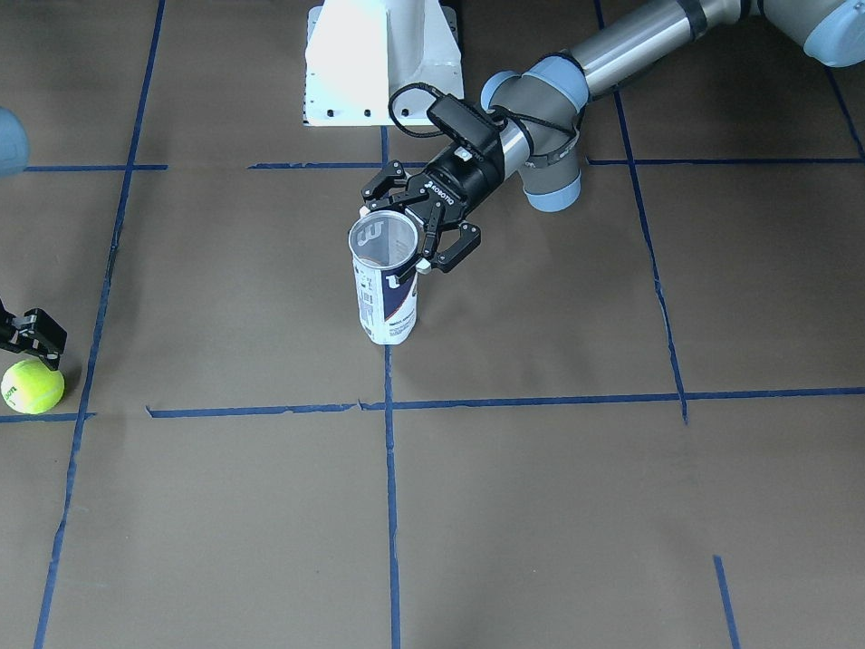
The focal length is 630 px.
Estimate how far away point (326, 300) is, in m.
0.891
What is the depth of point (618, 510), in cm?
78.9
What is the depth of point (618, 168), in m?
1.014
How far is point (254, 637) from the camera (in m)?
0.720
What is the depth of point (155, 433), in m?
0.808
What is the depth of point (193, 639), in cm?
71.0
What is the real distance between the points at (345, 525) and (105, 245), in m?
0.541
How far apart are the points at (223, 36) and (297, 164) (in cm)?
30.7
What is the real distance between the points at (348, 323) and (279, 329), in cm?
9.7
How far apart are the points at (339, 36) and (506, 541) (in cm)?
81.0
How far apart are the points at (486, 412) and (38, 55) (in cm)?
96.7
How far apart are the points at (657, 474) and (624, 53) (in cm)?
56.2
